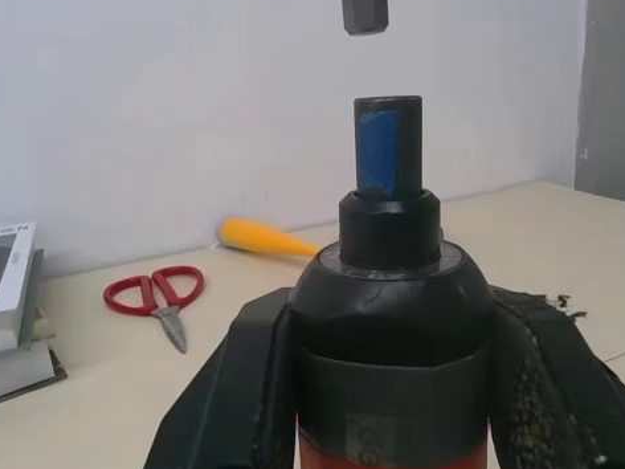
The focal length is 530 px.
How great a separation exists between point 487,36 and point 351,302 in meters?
0.686

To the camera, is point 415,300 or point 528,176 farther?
point 528,176

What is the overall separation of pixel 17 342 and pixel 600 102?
0.758m

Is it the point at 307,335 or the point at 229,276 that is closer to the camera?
the point at 307,335

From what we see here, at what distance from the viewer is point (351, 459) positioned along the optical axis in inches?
3.24

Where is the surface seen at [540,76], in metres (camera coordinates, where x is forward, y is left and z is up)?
(0.719, -0.319, 0.222)

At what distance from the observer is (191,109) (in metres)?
0.561

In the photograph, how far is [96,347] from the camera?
399 millimetres

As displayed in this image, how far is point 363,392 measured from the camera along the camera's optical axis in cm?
7.8

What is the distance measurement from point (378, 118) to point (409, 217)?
1.6 centimetres

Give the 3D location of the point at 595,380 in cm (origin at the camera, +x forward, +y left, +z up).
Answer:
(6.2, -3.5, -1.8)

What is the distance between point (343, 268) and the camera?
8.5 cm

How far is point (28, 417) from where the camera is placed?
32.0 centimetres

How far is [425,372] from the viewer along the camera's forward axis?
0.075 metres

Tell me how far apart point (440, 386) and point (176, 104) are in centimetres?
52.7

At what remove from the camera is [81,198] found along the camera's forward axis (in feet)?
1.784

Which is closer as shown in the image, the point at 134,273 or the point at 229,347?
the point at 229,347

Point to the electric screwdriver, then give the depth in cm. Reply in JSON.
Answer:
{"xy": [388, 375], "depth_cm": 7.6}
